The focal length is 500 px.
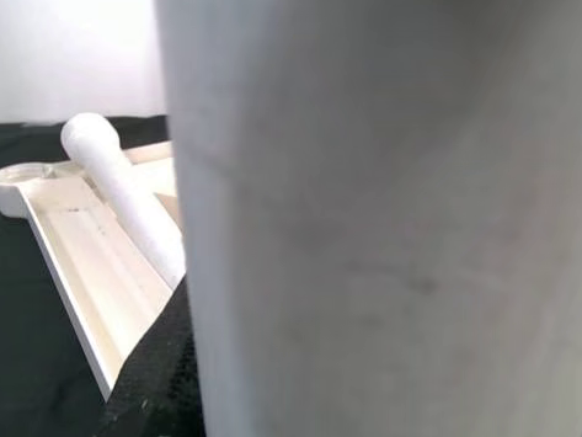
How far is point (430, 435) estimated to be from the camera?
2.46 inches

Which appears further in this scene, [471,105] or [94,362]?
[94,362]

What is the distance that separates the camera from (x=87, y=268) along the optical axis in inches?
14.04

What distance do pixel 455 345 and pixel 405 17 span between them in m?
0.036

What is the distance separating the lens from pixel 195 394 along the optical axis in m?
0.070

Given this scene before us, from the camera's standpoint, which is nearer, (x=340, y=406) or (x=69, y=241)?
(x=340, y=406)

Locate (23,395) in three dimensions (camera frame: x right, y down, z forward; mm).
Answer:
(-146, 97, 278)

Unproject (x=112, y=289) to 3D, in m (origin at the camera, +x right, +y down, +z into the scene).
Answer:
(-0.120, 0.048, 0.338)

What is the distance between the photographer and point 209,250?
0.067 m

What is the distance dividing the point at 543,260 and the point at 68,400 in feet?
0.929

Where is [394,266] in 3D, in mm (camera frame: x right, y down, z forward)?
(11, 5, 54)

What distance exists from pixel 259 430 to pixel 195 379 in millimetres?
12

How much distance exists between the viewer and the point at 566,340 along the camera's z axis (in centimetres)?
6.1

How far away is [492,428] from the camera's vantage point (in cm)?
6.4

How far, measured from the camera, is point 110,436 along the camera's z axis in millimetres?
63

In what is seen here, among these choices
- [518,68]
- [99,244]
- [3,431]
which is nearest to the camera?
[518,68]

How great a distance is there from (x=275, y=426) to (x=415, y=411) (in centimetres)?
1.8

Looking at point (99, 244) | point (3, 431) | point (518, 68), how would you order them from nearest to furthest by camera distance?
point (518, 68), point (3, 431), point (99, 244)

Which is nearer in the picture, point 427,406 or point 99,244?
point 427,406

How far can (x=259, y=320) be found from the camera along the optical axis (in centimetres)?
6.2

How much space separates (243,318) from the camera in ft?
0.208
